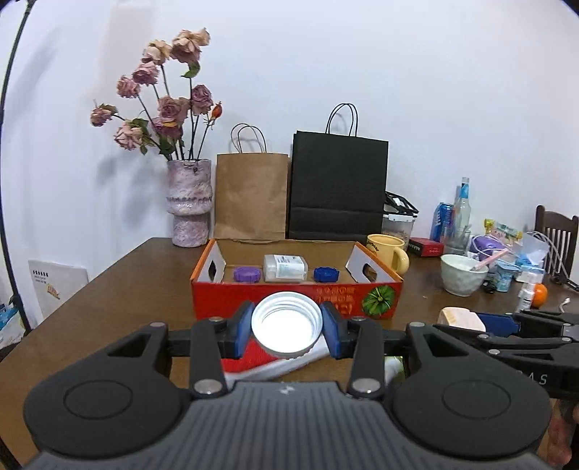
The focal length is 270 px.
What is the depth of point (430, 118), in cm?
73.8
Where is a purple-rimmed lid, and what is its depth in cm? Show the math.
Position in the image: (244, 273)
Opposite edges: (233, 274), (260, 274)
Size in the image = 260 − 233 = 27 px
Physical size ≈ 5.3 cm
Distance from the camera = focal length × physical size ÷ size in the image = 270 × 5.3 ÷ 27 = 53.0 cm
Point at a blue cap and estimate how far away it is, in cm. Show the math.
Position in the image: (322, 274)
Opposite edges: (313, 274), (338, 274)
Size in the image = 338 − 313 = 25 px
Physical size ≈ 5.3 cm
Distance from the camera = focal length × physical size ÷ size in the image = 270 × 5.3 ÷ 25 = 57.2 cm
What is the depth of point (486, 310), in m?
0.439
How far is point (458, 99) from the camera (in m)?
0.714
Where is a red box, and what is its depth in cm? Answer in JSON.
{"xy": [423, 247], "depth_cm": 74.5}
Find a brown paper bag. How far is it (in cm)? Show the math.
Position in the image: (250, 182)
Opposite edges: (215, 180), (287, 183)
Size in the image = √((287 − 215)² + (183 − 180)²) = 72 px
Physical size ≈ 20.6 cm
Distance from the camera = focal length × physical size ÷ size in the image = 270 × 20.6 ÷ 72 = 77.2 cm
